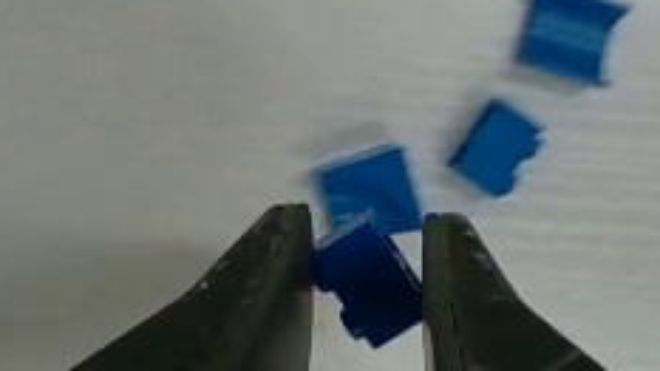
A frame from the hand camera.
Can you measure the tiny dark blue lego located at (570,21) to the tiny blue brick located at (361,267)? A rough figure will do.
About 3 in
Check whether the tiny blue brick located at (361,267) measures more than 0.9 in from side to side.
No
